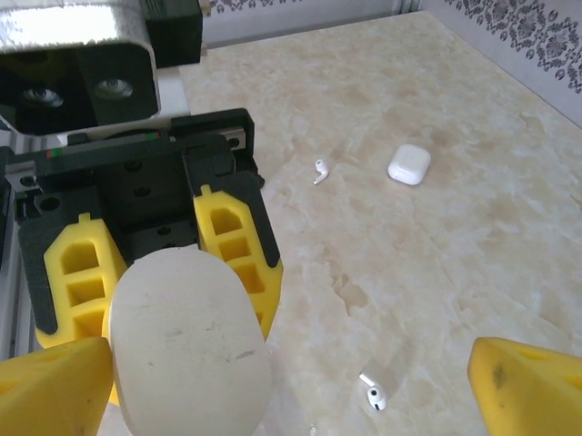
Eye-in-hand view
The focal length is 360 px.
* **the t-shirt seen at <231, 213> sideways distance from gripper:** no t-shirt visible
* **can see the earbuds:** yes
